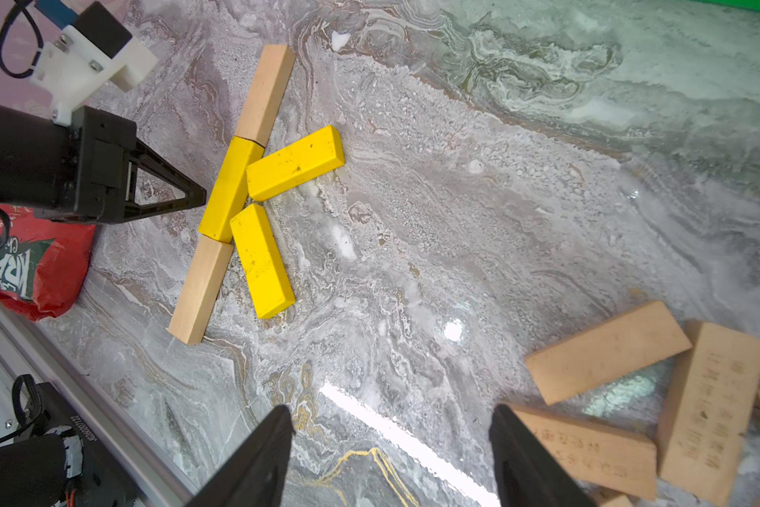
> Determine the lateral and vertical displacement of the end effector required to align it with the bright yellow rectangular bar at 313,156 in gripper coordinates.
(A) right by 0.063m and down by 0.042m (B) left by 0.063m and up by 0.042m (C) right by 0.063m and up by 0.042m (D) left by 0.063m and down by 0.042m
(B)
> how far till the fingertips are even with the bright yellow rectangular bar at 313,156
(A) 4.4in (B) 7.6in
(B)
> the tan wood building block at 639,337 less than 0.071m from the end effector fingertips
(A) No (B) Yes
(A)
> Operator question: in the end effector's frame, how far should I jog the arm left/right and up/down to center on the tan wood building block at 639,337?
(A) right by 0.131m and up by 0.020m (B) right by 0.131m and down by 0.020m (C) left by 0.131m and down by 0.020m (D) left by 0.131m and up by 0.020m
(B)
